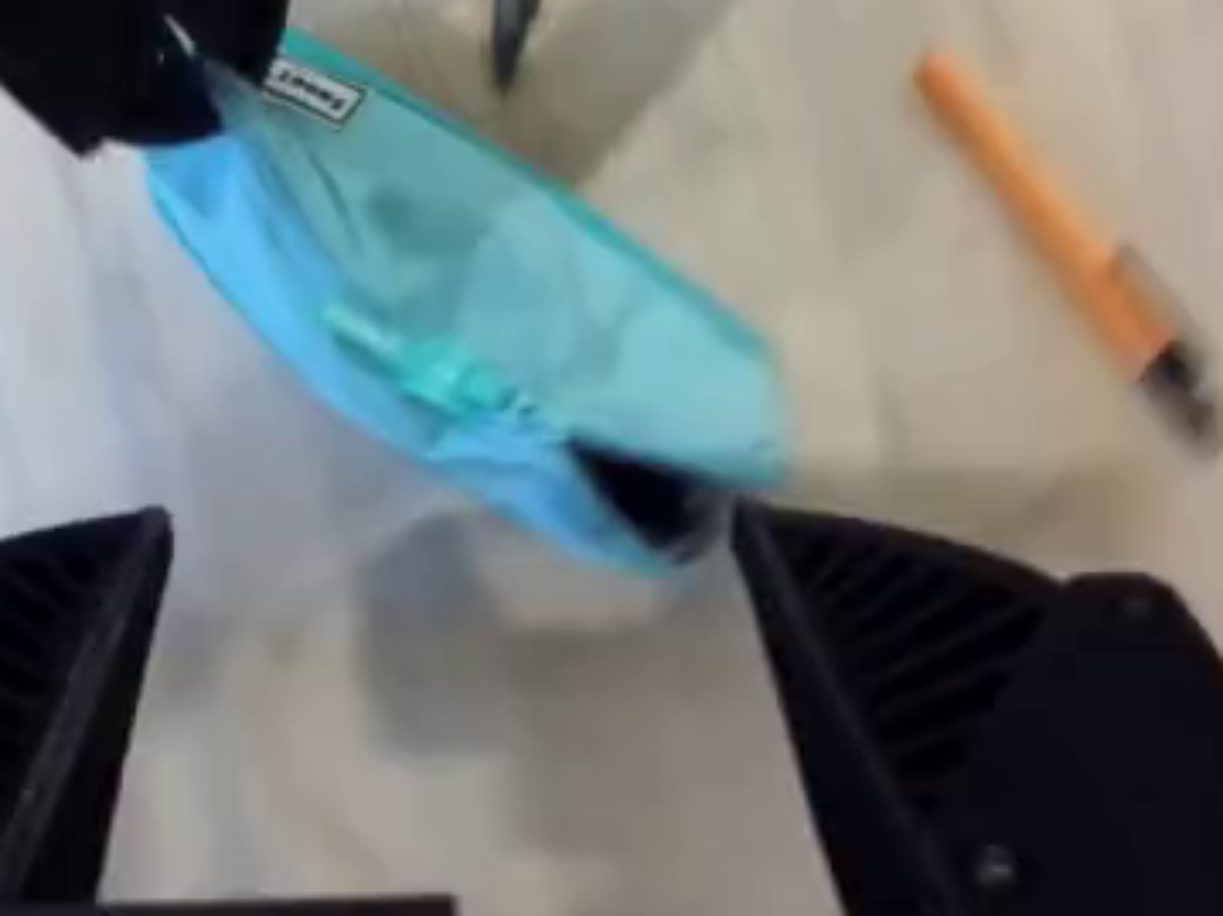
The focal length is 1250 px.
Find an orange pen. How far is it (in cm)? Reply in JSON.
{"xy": [1098, 274], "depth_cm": 37.3}
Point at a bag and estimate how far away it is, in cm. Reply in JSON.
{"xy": [495, 332], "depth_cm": 33.6}
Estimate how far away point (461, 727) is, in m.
0.416
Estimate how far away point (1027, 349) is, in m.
0.384
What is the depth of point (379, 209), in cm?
34.7
